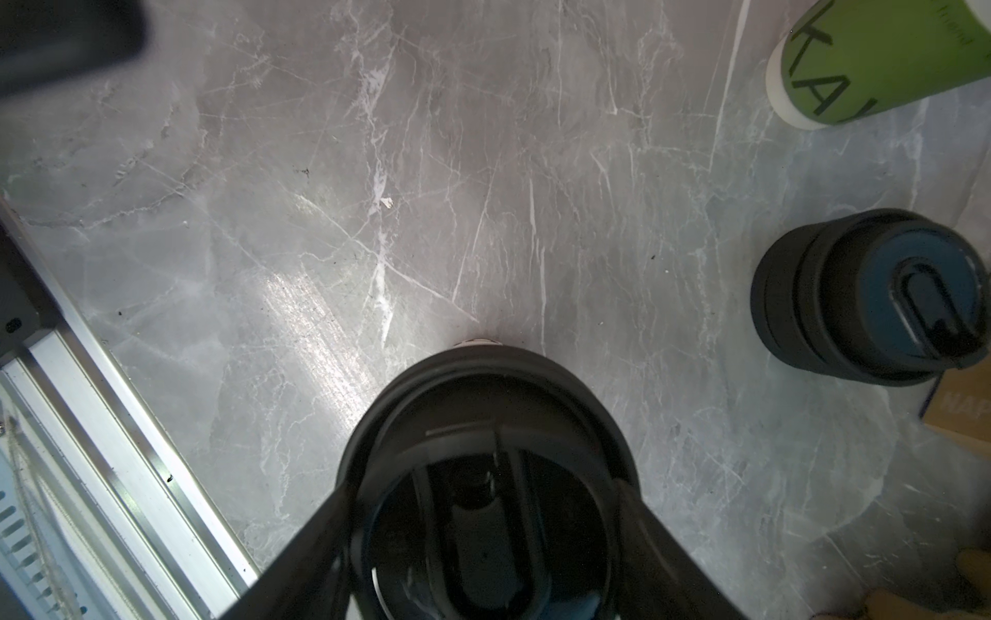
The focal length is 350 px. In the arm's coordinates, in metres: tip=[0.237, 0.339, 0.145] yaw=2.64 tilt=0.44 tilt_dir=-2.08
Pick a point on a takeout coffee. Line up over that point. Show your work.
Takeout coffee: pixel (483, 424)
Spot straight below the gripper: (480, 498)
Offset right in the picture ≈ 0.001 m
Offset up in the picture ≈ 0.026 m
Picture right, in the arm's axes = (cos(yaw), sin(yaw)) = (cos(2.64), sin(2.64)) = (-0.877, 0.481)
Picture up, in the arm's axes = (-sin(yaw), cos(yaw)) = (-0.481, -0.877)
Move = offset right × picture right + offset up × picture up = 0.001 × (-0.877, 0.481) + 0.026 × (-0.481, -0.877) = (-0.013, -0.022) m
New position = tip + move = (0.237, 0.339) + (-0.013, -0.022) = (0.224, 0.317) m
Length of the move = √((-0.013)² + (-0.022)²) = 0.026 m
Lined up to begin with (within 0.02 m)? 0.026 ≥ 0.02, so no
